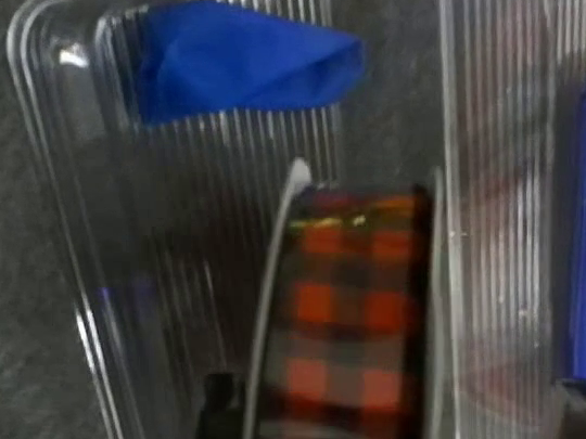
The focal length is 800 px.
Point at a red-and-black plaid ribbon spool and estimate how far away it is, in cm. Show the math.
Pixel: (348, 364)
Opposite edges: (251, 374), (423, 389)
Size in the image = √((423 - 251)² + (389 - 374)²) = 173 px
Physical size ≈ 3.0 cm
Depth = focal length · physical size / size in the image = 800 · 3.0 / 173 = 13.9 cm
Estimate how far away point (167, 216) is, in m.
0.182
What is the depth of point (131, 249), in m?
0.179
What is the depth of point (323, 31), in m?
0.169
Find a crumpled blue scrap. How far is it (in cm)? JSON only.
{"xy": [244, 60], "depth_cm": 15.8}
